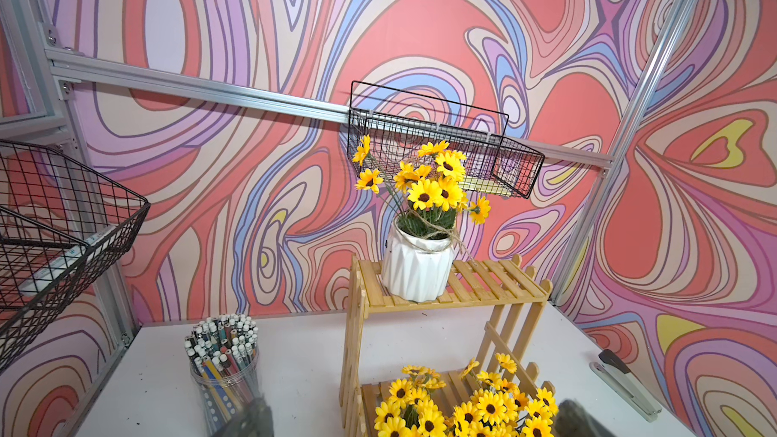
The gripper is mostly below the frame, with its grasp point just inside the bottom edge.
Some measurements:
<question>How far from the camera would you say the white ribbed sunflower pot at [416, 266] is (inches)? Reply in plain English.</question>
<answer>The estimated depth of the white ribbed sunflower pot at [416, 266] from the camera is 13.5 in.</answer>
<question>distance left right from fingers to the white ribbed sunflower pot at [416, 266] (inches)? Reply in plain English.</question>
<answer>Lining my fingers up with the white ribbed sunflower pot at [416, 266] takes a sideways move of 0.4 in to the right.</answer>
